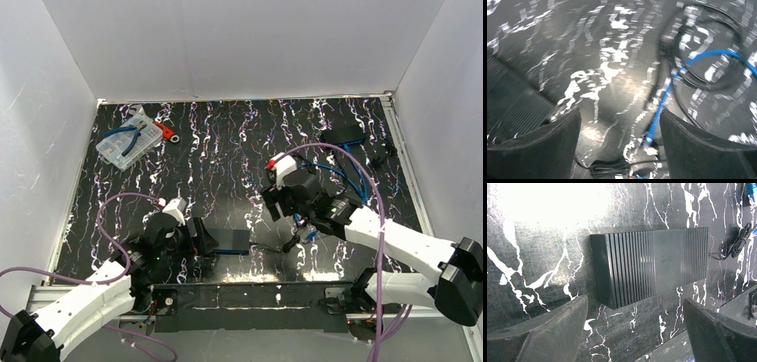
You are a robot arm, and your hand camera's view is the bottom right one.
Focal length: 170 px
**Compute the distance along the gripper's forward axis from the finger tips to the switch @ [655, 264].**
1.5in

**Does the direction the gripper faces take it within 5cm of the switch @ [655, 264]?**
yes

